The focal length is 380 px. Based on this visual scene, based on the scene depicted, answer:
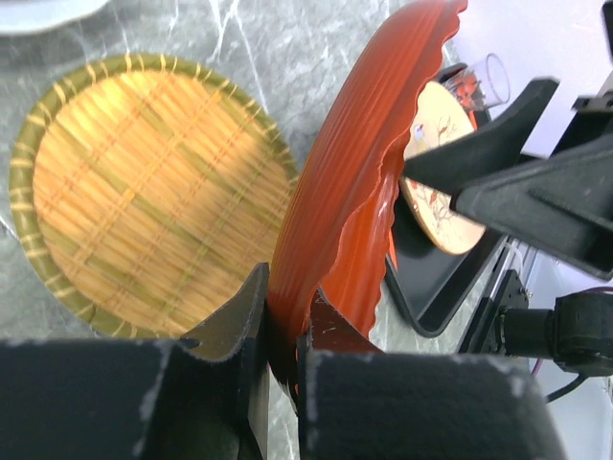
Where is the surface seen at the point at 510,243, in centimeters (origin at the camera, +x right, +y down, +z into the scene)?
(31.9, 1.8, 57.8)

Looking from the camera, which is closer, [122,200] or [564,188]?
[564,188]

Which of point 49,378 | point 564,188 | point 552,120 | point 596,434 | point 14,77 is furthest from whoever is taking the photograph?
point 596,434

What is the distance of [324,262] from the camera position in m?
0.09

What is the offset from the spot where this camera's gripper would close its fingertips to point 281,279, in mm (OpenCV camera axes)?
(0, -6, -53)

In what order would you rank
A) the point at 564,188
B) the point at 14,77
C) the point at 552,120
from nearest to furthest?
the point at 564,188 → the point at 14,77 → the point at 552,120

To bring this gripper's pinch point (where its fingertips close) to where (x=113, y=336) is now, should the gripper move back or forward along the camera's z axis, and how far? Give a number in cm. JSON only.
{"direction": "forward", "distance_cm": 3.9}

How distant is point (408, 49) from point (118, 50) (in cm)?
21.4

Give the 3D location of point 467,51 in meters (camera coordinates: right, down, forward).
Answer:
(0.256, -0.285, 0.585)

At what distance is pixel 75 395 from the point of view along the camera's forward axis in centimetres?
3.1

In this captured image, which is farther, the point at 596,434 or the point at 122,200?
the point at 596,434

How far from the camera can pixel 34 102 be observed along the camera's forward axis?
0.659 ft

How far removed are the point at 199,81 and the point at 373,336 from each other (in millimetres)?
258

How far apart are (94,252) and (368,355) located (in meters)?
0.20

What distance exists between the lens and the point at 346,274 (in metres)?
0.17

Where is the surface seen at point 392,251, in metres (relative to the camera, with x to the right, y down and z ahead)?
(0.087, 0.019, 0.375)

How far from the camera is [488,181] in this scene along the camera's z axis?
0.576 ft

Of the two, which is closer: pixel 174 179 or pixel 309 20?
pixel 174 179

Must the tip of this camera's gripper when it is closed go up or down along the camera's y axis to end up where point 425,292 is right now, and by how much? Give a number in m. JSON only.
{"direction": "down", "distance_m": 0.048}

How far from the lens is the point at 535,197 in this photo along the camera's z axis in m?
0.17

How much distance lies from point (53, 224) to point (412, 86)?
0.18 meters

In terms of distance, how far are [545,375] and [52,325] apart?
2.097ft

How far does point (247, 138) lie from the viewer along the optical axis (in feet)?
0.88

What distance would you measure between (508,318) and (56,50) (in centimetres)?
53.7

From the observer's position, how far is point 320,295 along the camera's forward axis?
0.11 metres

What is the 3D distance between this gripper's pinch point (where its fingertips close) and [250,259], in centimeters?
11.3

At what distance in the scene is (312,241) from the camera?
89mm
